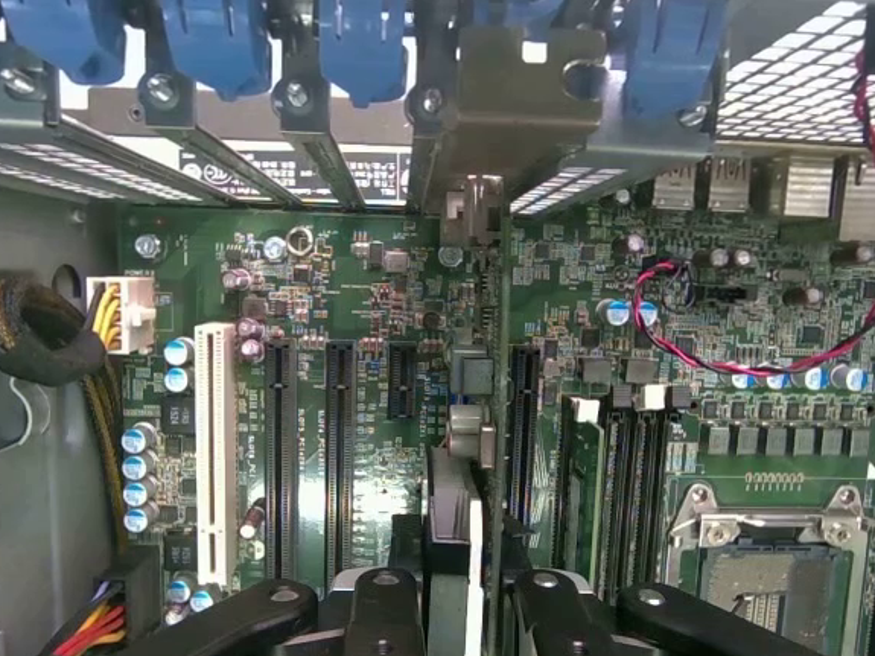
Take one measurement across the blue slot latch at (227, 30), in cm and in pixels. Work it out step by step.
True span ≈ 1.2 cm
Opposite edges: (167, 42), (263, 23)
Span in pixels = √((263 - 167)² + (42 - 23)²) = 98 px
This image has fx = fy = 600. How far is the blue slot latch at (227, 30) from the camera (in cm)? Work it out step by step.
Distance from the camera = focal length · true span / span in pixels = 600 · 1.2 / 98 = 7.3 cm
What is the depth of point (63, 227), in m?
0.18
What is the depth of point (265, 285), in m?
0.20
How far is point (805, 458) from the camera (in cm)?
21.5
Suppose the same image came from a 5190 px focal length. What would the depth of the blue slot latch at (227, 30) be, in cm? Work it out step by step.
Distance from the camera = focal length · true span / span in pixels = 5190 · 1.2 / 98 = 63.6 cm
